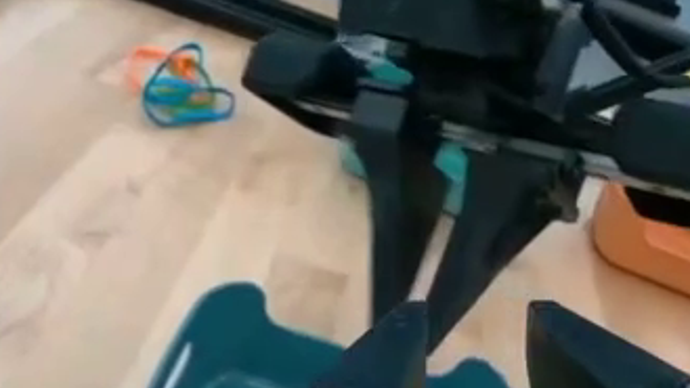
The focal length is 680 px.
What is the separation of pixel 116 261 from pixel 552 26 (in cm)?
28.6

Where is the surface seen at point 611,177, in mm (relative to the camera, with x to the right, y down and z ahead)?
(90, -6, 222)

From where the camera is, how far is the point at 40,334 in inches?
13.61

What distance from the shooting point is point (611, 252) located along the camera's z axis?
0.527 meters

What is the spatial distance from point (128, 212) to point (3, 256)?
0.076 m

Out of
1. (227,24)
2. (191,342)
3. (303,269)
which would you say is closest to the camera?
(191,342)

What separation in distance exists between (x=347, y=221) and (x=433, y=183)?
0.713ft

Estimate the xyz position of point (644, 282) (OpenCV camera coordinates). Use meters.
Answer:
(0.243, 0.071, 0.526)

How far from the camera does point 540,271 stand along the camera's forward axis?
1.633ft

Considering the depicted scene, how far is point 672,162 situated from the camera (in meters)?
0.188

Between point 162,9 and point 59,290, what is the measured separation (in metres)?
0.369

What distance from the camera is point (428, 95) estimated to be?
24.2 cm

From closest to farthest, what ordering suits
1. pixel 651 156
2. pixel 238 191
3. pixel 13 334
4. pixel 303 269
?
pixel 651 156, pixel 13 334, pixel 303 269, pixel 238 191

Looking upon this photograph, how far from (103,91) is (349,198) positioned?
0.201 meters

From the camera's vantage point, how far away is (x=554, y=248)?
0.528 m

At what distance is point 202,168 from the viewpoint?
486 mm

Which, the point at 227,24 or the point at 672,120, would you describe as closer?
the point at 672,120

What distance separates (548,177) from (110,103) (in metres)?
0.388

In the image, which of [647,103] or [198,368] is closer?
[647,103]

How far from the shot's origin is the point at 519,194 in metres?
0.221

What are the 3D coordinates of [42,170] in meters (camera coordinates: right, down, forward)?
(-0.186, -0.014, 0.442)

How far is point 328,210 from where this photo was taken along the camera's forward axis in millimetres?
489
